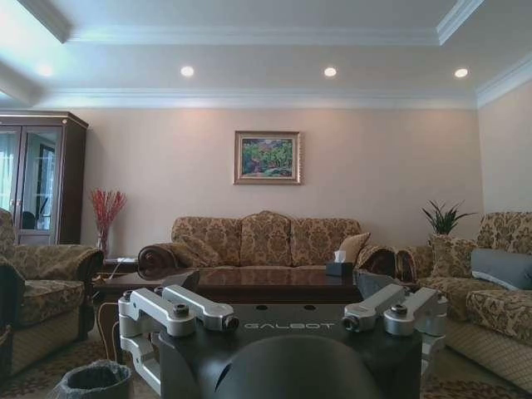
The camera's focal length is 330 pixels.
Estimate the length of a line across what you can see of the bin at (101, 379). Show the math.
True span ≈ 23.0 cm
Edges: (61, 379), (130, 379)
Apparent span = 130 - 61 = 69 px
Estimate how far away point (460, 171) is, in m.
3.925
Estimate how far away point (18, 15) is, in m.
2.687
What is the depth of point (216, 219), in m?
3.616
